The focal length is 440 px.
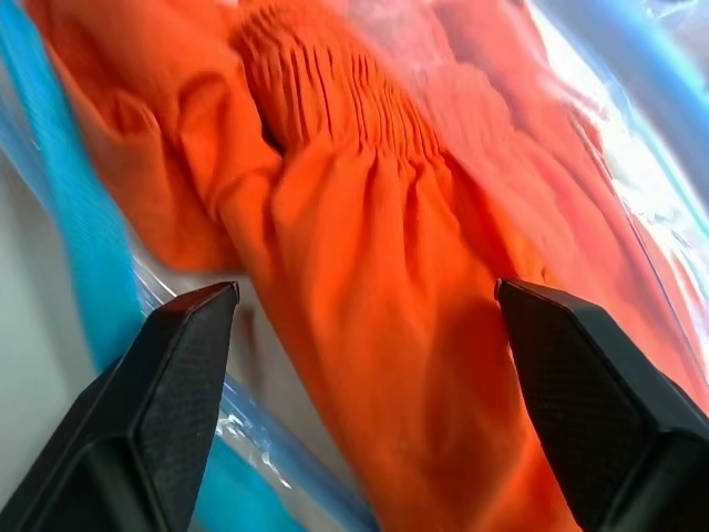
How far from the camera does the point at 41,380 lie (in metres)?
0.094

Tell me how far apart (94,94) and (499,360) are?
0.356 ft

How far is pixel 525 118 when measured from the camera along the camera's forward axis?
166 mm

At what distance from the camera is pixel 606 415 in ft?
0.214

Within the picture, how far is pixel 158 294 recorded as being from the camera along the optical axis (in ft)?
0.321

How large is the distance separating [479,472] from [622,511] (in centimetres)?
2.8

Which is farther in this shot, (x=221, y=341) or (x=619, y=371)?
(x=221, y=341)

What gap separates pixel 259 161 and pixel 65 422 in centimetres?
6.7

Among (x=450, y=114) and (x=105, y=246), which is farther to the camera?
(x=450, y=114)

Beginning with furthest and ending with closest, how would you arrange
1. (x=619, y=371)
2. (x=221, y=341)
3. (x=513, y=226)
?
(x=513, y=226)
(x=221, y=341)
(x=619, y=371)

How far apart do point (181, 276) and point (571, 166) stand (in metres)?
0.148

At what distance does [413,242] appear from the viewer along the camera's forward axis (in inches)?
4.18

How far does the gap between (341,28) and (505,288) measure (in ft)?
0.281

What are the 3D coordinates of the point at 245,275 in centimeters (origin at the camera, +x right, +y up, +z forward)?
(-2.4, -0.2, 10.3)

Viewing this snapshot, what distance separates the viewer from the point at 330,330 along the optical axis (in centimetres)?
9.1

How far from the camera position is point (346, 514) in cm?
9.8

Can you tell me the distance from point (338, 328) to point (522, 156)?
0.104 m

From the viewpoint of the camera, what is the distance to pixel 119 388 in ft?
0.202

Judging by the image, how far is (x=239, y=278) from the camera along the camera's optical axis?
10.3 centimetres

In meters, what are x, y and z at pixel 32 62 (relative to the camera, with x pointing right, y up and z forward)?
(-0.068, 0.044, 0.093)

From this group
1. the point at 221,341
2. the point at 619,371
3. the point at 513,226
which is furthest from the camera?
the point at 513,226

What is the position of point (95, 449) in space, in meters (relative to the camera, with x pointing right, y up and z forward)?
(-0.032, -0.024, 0.056)

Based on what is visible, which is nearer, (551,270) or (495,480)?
(495,480)
